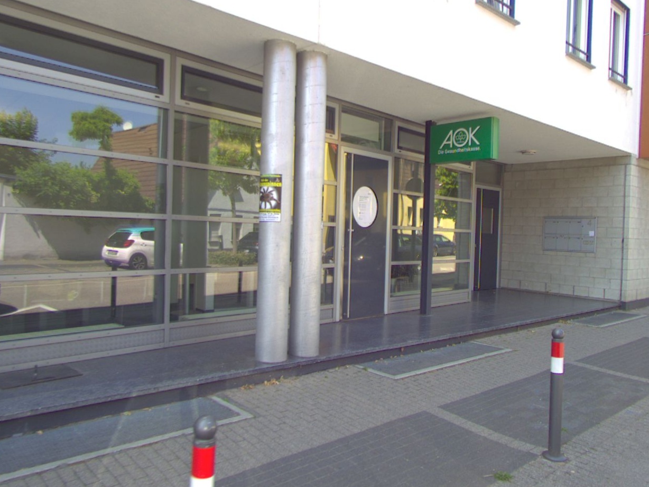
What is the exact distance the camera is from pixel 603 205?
10850 mm

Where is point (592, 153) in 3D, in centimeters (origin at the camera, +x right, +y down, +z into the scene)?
(547, -179, 1090)

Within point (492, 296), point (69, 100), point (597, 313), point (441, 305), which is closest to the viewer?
point (69, 100)

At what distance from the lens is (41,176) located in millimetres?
4294

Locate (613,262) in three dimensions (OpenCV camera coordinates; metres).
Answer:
(5.77, 0.36, 10.69)

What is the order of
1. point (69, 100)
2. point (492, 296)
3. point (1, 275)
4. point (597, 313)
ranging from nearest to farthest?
point (1, 275)
point (69, 100)
point (597, 313)
point (492, 296)

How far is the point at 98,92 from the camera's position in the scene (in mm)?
4573

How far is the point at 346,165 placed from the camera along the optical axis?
7086mm

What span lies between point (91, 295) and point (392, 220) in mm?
4713

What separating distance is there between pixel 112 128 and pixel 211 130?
1745 mm

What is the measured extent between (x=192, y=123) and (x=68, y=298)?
9.57ft

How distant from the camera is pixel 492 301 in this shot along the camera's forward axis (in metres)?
9.67

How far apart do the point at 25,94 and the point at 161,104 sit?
6.96 ft

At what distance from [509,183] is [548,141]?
2684 millimetres

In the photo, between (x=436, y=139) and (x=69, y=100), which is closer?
(x=69, y=100)

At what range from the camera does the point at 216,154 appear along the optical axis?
737cm

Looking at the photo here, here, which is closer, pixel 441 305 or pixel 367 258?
pixel 367 258

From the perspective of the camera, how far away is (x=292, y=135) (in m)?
4.84

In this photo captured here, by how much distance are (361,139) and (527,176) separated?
5.67 metres

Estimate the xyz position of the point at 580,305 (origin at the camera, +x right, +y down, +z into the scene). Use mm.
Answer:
(4529, 1053, 9471)

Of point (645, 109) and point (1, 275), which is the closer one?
point (1, 275)

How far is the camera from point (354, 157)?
716 centimetres

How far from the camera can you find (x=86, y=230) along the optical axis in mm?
4537
